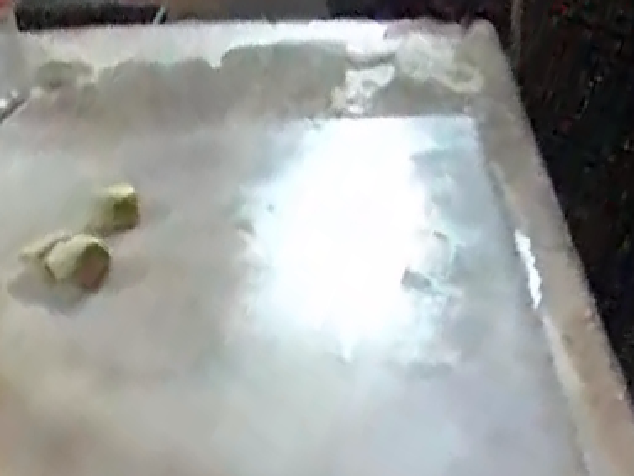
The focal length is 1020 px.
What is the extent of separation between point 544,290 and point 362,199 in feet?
1.114

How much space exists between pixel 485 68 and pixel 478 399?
58.0cm

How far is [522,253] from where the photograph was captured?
2.905ft

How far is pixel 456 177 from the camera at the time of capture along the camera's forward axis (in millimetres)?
1032

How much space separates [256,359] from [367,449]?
0.117 meters

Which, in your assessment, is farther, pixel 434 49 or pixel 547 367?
pixel 434 49

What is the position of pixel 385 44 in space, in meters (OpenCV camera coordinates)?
(0.089, -0.250, 1.314)

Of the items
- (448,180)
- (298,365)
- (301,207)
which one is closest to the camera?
(298,365)

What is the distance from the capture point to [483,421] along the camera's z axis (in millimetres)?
746

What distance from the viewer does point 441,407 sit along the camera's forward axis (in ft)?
2.485

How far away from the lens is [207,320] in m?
0.829

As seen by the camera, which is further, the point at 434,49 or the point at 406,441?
the point at 434,49

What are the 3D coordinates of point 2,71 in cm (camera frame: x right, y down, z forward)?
(-35.6, -18.9, 113.2)

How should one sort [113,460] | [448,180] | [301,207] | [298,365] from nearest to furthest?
1. [113,460]
2. [298,365]
3. [448,180]
4. [301,207]

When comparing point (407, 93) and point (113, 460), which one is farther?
point (407, 93)

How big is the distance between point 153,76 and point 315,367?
0.517m

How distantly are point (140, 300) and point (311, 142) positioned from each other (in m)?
0.324

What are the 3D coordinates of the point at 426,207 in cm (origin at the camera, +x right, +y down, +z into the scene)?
(11.5, -3.2, 108.3)

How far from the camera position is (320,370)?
0.791m

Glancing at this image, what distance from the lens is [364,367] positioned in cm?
77.9

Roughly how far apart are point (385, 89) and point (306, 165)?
12.0 cm

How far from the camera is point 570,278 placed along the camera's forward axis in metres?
0.846

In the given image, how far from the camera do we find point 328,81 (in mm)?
1167
